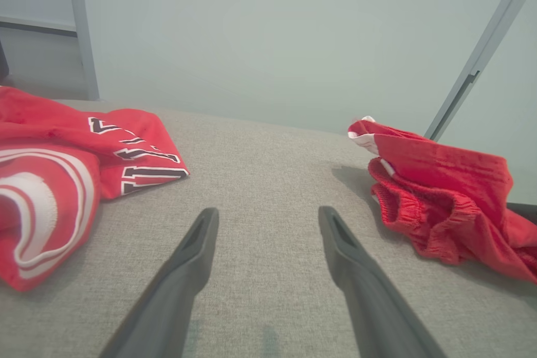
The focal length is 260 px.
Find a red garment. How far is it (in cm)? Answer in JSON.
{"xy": [440, 190], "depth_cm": 20.8}
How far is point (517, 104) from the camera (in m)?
0.746
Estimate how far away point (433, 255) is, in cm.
21.8
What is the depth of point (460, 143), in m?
0.810
